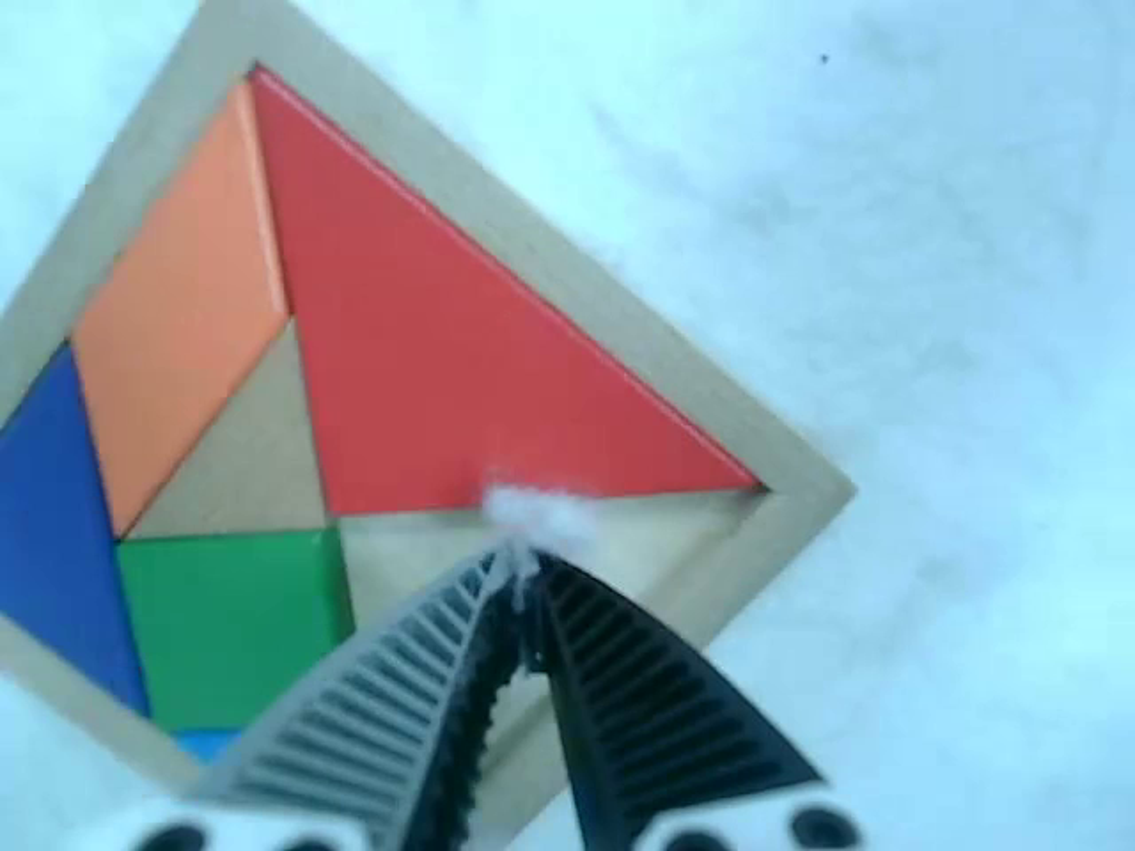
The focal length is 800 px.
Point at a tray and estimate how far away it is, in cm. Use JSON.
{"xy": [804, 481], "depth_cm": 12.6}
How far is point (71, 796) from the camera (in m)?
0.160
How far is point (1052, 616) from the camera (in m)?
0.131
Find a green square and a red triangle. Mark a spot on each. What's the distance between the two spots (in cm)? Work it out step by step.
Green square: pixel (229, 612), depth ≈ 14.1 cm
Red triangle: pixel (461, 353), depth ≈ 12.6 cm
Offset in the image plane ≈ 6.1 cm
Depth offset = 14.1 − 12.6 = 1.5 cm
Distance = √(offset in the image plane² + depth offset²) = √(6.1² + 1.5²) = 6.3 cm
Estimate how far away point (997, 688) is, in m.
0.135
